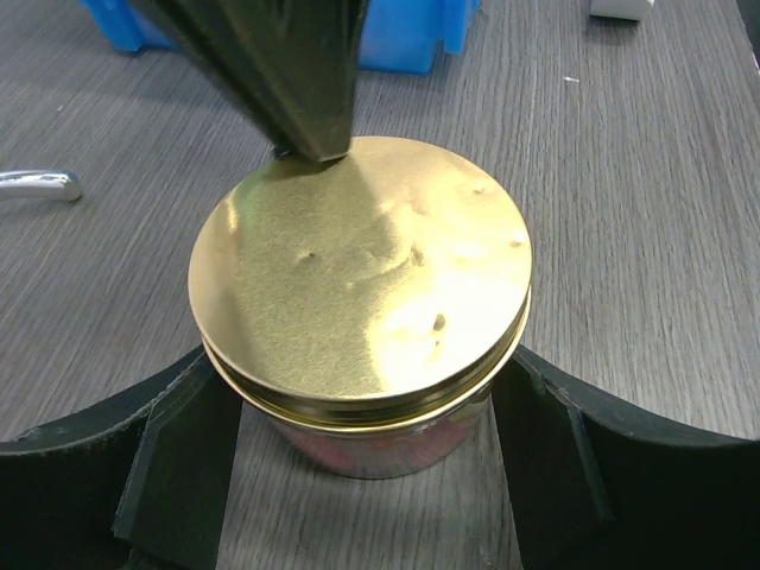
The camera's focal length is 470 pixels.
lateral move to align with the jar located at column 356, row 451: Left 0.003m
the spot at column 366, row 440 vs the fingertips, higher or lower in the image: Lower
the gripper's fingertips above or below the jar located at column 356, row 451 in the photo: Above
